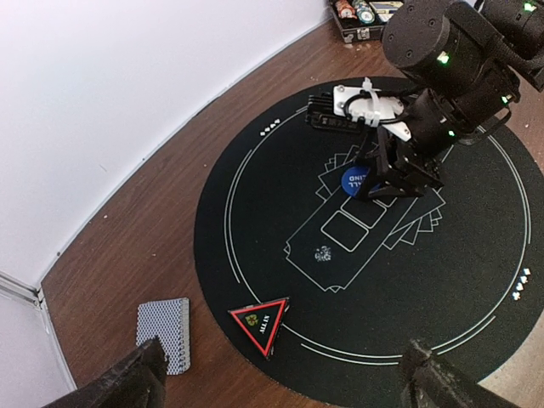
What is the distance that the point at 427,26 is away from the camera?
5.52 inches

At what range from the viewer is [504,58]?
14.4cm

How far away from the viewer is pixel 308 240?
321 millimetres

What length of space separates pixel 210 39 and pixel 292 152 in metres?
0.311

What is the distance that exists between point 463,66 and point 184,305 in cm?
35.1

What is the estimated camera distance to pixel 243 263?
32.8cm

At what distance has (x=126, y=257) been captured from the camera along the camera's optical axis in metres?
0.381

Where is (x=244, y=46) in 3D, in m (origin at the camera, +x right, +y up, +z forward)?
(-0.077, 0.358, 0.543)

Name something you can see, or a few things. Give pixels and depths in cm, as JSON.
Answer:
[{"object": "red triangle marker", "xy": [259, 321], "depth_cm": 27.7}]

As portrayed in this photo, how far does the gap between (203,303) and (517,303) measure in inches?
13.77

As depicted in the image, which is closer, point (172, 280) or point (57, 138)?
point (172, 280)

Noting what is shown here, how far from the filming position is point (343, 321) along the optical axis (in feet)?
0.870

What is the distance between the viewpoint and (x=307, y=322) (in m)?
0.274

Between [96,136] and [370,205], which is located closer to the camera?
[370,205]

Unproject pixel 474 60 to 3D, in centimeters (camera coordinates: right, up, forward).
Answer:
(13.5, 10.5, 14.8)

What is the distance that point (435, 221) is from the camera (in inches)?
11.50

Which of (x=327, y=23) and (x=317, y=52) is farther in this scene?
(x=327, y=23)

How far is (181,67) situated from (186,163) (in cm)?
19.9
